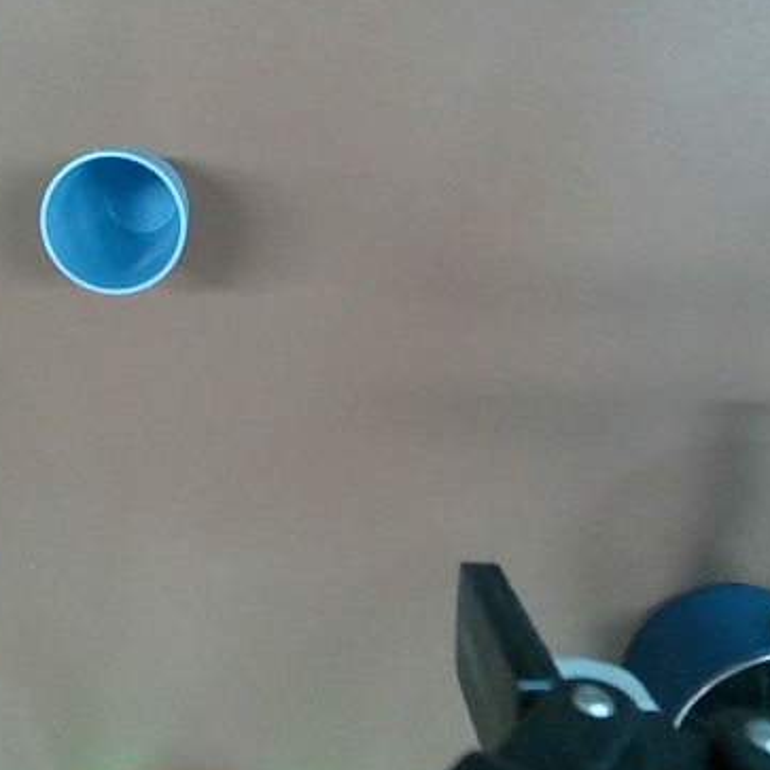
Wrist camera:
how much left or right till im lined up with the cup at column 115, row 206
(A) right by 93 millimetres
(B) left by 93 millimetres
(B)

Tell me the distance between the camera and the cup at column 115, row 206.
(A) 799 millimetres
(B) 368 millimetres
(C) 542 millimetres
(C)

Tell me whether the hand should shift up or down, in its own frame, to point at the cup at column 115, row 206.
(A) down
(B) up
(B)

